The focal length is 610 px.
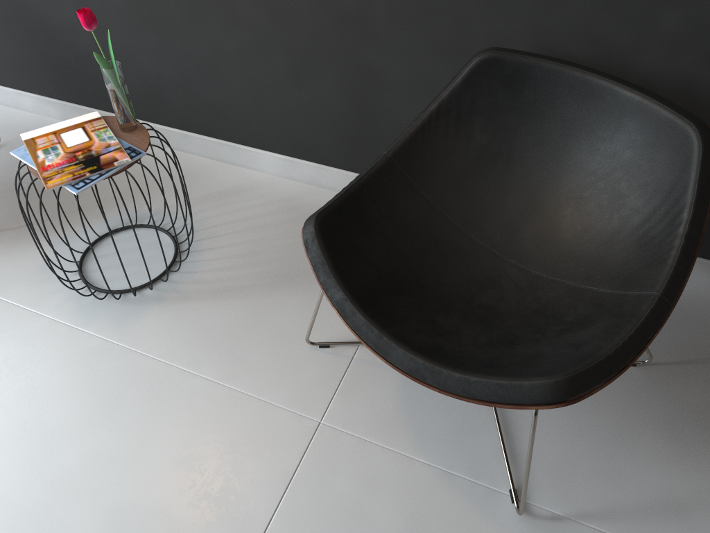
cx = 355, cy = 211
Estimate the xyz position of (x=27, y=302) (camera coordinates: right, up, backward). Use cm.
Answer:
(-99, -27, -184)

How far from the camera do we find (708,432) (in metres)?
1.50

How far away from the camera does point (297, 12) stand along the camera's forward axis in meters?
1.84

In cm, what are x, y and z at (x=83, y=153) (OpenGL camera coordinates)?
(-73, 16, -165)

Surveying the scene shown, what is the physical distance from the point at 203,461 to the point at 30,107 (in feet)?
6.19

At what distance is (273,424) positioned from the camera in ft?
5.02

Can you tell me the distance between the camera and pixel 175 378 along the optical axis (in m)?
1.64

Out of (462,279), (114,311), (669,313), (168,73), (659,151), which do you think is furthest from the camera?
(168,73)

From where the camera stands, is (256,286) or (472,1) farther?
(256,286)

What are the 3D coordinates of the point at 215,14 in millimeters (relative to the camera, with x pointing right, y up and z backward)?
(-448, 631, -1964)

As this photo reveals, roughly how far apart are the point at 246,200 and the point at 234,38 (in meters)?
0.56

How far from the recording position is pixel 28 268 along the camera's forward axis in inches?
76.9

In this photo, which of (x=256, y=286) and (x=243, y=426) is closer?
(x=243, y=426)

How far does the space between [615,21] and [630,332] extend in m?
0.78

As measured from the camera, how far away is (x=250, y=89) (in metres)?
2.10

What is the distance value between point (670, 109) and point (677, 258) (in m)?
0.33

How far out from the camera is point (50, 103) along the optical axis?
2.57 m

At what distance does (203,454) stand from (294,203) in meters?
0.95

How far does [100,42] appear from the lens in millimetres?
2248

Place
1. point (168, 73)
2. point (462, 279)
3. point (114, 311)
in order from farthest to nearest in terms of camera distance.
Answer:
point (168, 73) > point (114, 311) > point (462, 279)

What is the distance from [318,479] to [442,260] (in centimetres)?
60

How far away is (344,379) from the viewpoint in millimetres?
1628
